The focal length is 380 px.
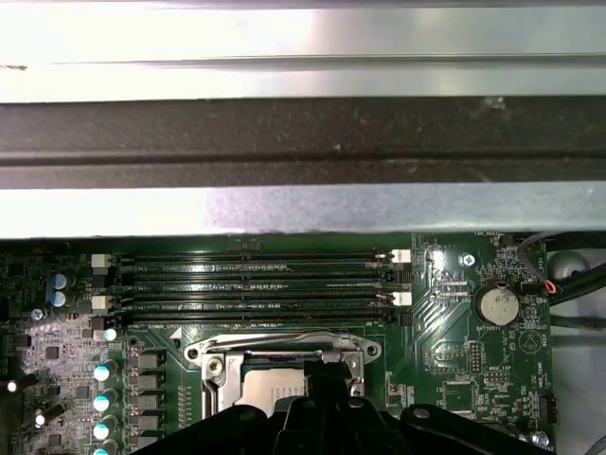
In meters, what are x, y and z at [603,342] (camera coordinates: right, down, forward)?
(0.173, 0.063, 0.213)

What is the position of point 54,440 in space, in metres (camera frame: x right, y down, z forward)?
(-0.129, 0.108, 0.193)

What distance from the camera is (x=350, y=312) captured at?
0.195 meters

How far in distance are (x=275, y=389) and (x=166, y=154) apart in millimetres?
164

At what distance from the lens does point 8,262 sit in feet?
0.652

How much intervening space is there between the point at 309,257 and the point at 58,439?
0.529 ft

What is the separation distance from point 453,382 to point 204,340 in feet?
0.435

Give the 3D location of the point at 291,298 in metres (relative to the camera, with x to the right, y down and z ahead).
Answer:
(-0.006, 0.034, 0.196)

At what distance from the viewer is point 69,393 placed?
195 mm

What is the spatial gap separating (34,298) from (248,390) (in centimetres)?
12.4

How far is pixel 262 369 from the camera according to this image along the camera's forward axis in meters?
0.190

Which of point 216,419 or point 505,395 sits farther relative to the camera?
point 505,395

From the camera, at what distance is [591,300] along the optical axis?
215mm

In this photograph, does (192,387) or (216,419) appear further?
(192,387)

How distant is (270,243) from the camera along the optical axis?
19.9cm

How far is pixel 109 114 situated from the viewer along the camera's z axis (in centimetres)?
5.0

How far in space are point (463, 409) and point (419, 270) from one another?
7.7cm

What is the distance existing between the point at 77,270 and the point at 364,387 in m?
0.164

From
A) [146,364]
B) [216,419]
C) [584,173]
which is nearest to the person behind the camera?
[584,173]

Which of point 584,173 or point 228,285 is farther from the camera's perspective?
point 228,285

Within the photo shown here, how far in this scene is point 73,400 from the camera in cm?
19.5

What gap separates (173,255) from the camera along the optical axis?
19.8 centimetres

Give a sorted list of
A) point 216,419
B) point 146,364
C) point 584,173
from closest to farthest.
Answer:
point 584,173, point 216,419, point 146,364
